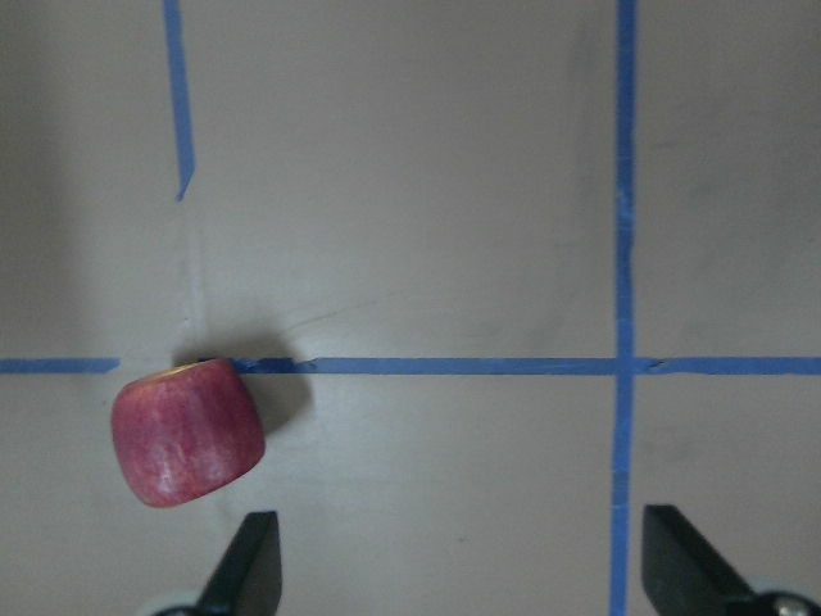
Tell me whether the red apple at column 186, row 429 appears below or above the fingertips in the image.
above

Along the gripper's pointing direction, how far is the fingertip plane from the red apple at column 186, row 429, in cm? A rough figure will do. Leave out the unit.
14

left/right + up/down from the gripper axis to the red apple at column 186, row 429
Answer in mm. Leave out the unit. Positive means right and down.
[-128, 20]

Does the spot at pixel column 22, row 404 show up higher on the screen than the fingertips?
yes

